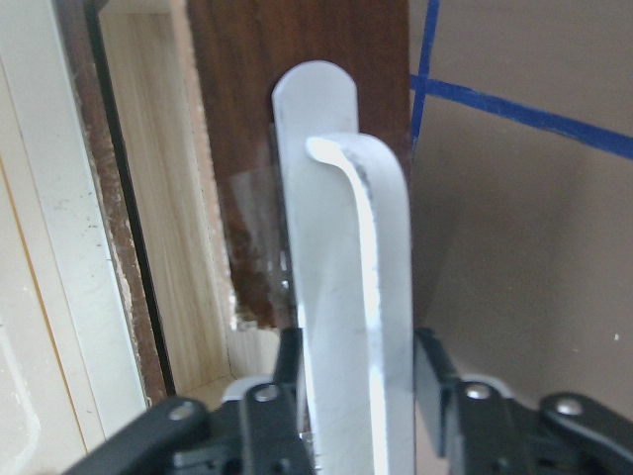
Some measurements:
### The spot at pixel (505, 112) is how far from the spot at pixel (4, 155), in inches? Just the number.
10.4

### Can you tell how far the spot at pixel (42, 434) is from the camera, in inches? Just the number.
10.4

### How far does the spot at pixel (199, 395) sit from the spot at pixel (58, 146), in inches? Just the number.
8.1

